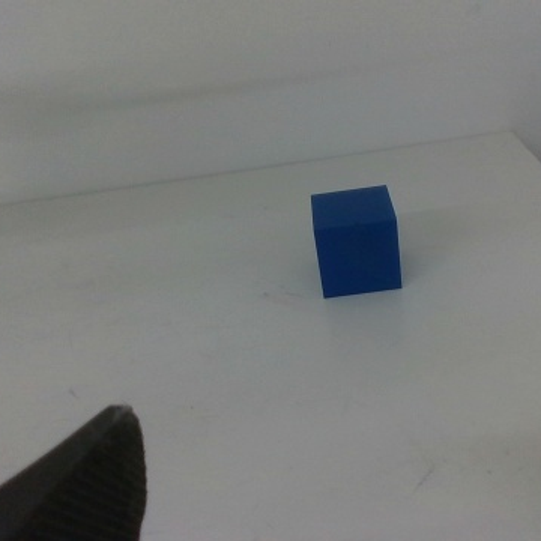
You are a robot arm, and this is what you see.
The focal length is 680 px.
1. Please report the left/right offset of the blue cube near <355, 220> from the gripper. [mm]
Taken left-right from the claw, the blue cube near <355, 220> is located 17 mm right.
2. After going 400 mm forward, am I still short of the blue cube near <355, 220>?
No.
